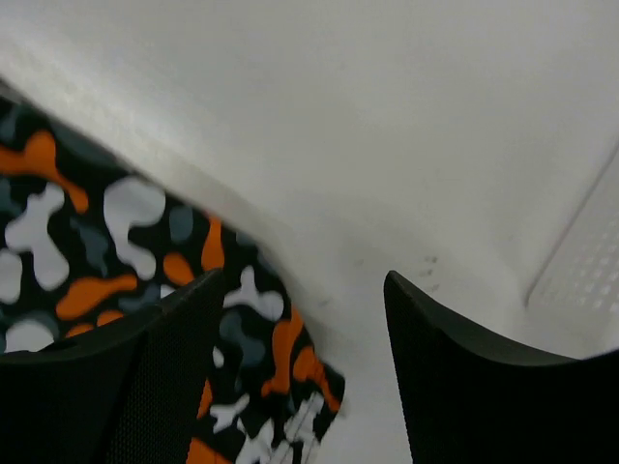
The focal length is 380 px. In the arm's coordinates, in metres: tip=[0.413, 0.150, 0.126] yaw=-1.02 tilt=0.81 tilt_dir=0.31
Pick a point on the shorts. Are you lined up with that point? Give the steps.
Shorts: pixel (115, 222)
Where the gripper would land if lowered vertically: (267, 243)
Error right in the image ~ -0.094 m
Error up in the image ~ 0.017 m
Image right, in the arm's axes = (cos(yaw), sin(yaw)) = (cos(-1.02), sin(-1.02)) = (0.523, -0.852)
Image up, in the arm's axes = (-sin(yaw), cos(yaw)) = (0.852, 0.523)
Move = error right * image right + error up * image up = -0.094 * (0.523, -0.852) + 0.017 * (0.852, 0.523) = (-0.035, 0.089) m
New position = tip + move = (0.413, 0.150) + (-0.035, 0.089) = (0.378, 0.239) m
Length of the move = sqrt((-0.035)**2 + 0.089**2) = 0.096 m
Lined up (within 0.02 m)? 0.096 >= 0.02, so no
